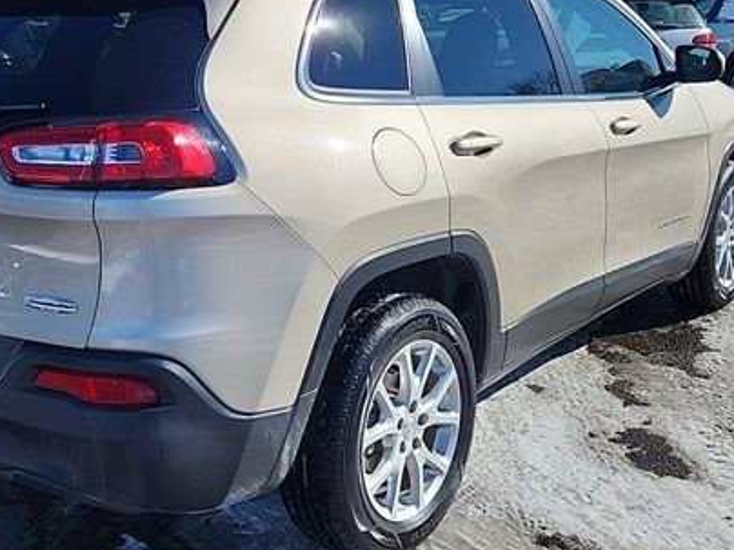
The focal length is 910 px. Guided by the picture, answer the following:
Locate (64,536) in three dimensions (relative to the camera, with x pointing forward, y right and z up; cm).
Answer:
(283, -94, -81)

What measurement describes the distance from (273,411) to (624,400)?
83.7 inches

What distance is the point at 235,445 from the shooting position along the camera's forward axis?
2214 mm

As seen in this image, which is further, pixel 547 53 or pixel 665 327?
pixel 665 327

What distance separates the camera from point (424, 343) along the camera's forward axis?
2768 mm

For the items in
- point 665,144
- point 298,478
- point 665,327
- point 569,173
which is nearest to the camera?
point 298,478

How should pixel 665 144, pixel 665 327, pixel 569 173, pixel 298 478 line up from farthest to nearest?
pixel 665 327
pixel 665 144
pixel 569 173
pixel 298 478

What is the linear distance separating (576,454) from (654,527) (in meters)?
0.50

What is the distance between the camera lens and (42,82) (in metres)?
2.19

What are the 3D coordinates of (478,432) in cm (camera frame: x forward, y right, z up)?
(363, 43, -61)

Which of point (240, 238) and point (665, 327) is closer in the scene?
point (240, 238)

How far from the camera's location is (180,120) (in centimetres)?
208

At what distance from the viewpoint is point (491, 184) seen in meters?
2.91

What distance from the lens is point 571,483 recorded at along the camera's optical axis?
3.27 m

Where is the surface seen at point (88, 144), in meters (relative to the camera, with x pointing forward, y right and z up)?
(2.02, -0.63, 0.30)

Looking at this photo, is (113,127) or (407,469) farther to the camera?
(407,469)

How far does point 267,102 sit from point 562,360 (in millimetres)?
2560

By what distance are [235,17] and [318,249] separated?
0.62 metres

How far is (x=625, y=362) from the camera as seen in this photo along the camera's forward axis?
4.36 meters

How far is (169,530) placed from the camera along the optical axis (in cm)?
288

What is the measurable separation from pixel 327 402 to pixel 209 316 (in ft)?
1.73

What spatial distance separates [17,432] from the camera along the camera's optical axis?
2.17 metres

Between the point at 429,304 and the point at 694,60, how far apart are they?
85.2 inches
